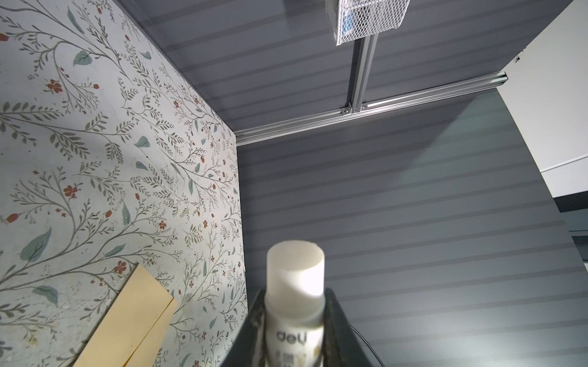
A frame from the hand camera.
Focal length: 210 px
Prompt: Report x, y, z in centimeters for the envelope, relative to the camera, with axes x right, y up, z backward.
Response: (-21.3, -18.4, -26.3)

